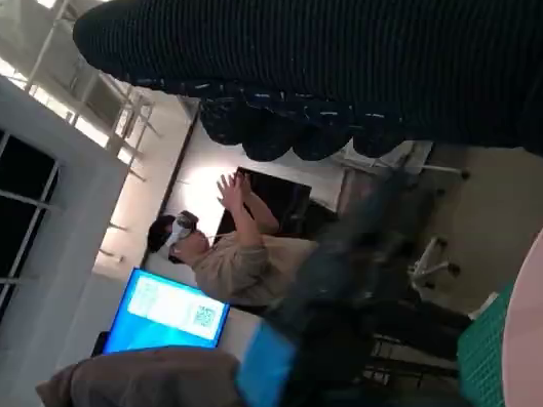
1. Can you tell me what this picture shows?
A tilted view of a room where someone wearing a white headset holds their hands up near a lit screen, with dark gripper parts close to the camera.
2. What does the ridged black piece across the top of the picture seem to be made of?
Black rubber or soft plastic
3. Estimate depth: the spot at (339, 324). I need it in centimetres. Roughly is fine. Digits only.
21
